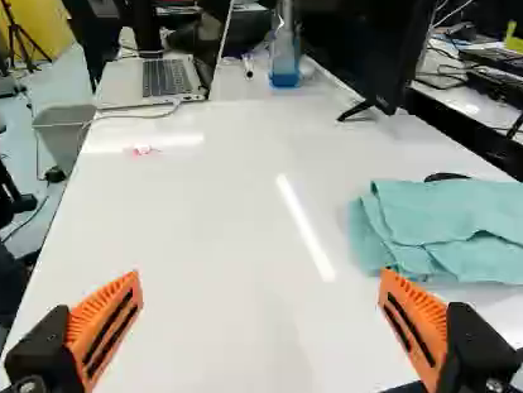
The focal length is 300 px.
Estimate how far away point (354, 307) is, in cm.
25.5
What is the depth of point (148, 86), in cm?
66.0
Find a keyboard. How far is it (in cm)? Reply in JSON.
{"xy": [163, 75], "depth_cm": 72.3}
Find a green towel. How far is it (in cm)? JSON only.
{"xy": [514, 233], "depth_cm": 28.7}
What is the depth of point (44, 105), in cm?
263.1
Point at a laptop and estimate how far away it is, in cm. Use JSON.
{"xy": [133, 81], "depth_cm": 69.0}
